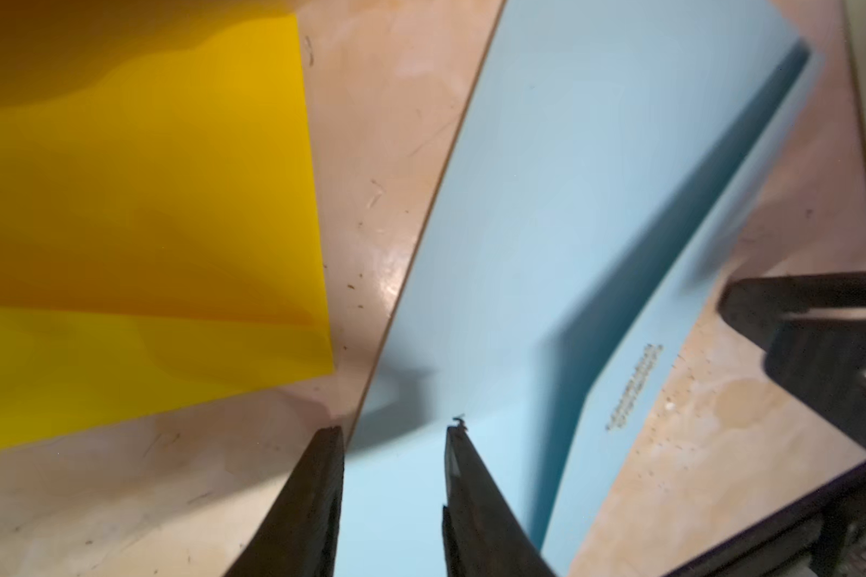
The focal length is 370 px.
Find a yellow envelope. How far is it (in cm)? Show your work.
Location: (93, 265)
Endpoints: (43, 101), (116, 421)
Span in pixels = √((116 - 43)² + (421 - 101)²) = 328 px
True span ≈ 6.3 cm
Depth = focal length · true span / span in pixels = 370 · 6.3 / 328 = 7.1 cm
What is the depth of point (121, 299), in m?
0.074
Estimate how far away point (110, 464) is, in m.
0.085
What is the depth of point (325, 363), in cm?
9.2
